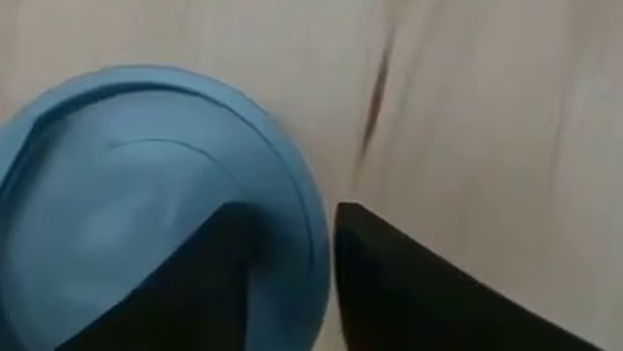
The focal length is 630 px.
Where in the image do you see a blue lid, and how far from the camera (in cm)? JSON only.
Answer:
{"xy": [108, 228], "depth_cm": 10.2}

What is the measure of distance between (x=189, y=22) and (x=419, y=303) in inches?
4.19

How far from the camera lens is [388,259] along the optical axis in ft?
0.278

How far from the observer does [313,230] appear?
0.100 metres

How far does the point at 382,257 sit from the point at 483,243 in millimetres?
77

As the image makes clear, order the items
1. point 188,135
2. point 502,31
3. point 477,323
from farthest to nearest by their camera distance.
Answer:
1. point 502,31
2. point 188,135
3. point 477,323

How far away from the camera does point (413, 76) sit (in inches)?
6.10

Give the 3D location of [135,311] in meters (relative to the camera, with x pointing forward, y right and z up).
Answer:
(0.067, -0.019, -0.015)

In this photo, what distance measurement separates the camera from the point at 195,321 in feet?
0.215

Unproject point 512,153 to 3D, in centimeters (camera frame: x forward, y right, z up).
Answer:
(15.5, 4.7, 0.6)

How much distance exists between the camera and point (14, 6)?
155 millimetres

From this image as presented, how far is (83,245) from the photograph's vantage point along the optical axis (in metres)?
0.102

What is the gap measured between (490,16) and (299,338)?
0.095 metres

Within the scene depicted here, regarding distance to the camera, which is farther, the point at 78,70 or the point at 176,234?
the point at 78,70

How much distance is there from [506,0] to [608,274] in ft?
0.223

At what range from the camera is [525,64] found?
155 millimetres

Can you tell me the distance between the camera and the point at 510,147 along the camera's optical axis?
155mm

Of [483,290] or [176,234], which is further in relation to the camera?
[176,234]
